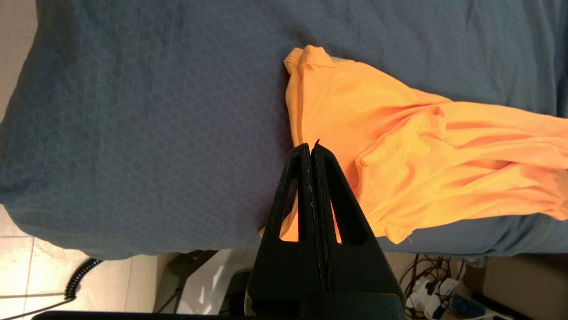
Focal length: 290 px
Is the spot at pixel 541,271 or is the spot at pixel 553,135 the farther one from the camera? the spot at pixel 541,271
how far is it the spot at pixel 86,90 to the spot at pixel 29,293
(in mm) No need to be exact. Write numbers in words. seven hundred twenty-four millimetres
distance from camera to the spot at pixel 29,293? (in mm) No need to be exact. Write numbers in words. six hundred thirty-nine millimetres
